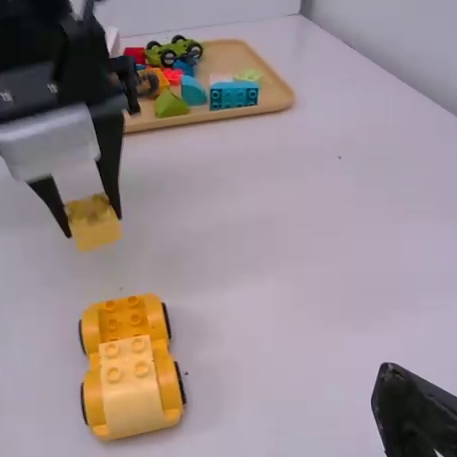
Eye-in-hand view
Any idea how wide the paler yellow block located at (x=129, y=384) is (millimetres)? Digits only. 54
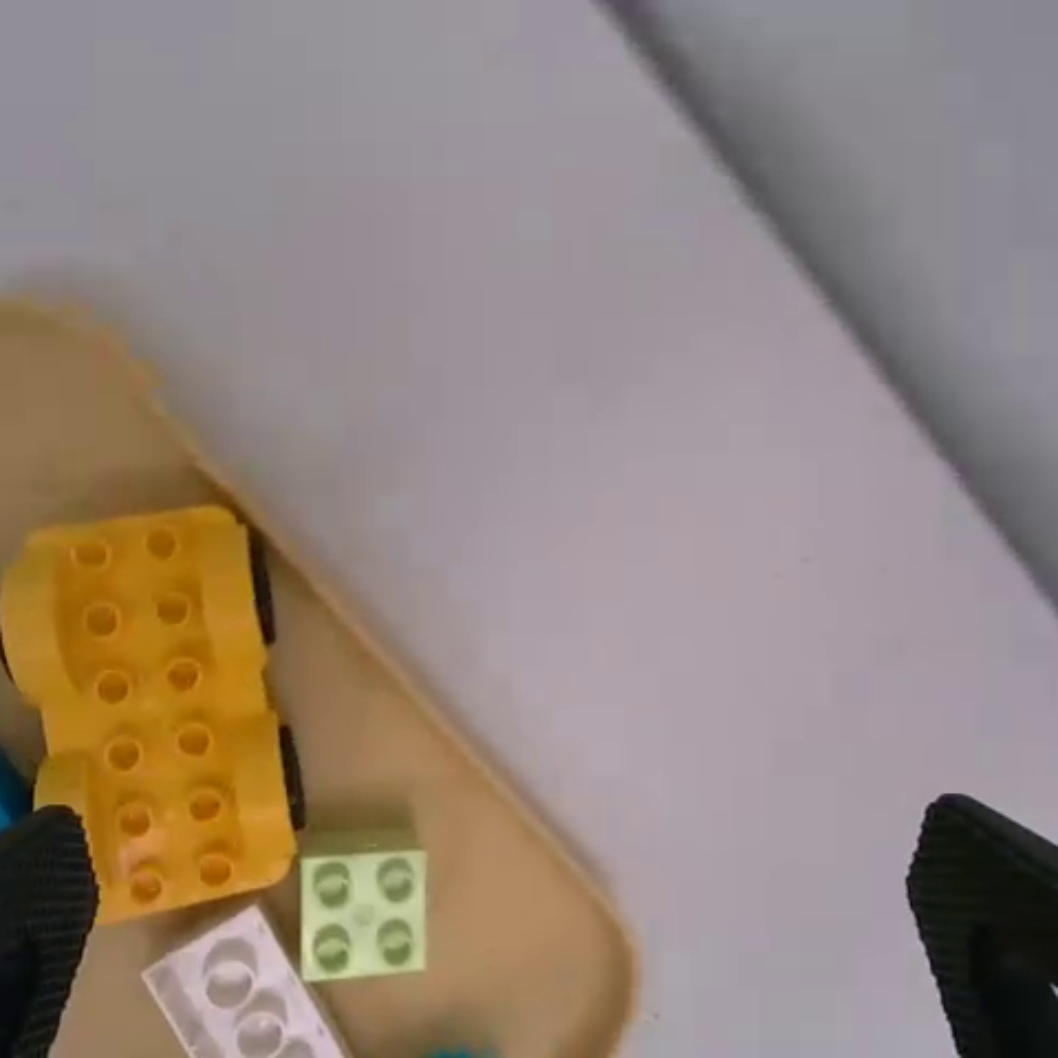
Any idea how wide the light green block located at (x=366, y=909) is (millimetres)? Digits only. 33
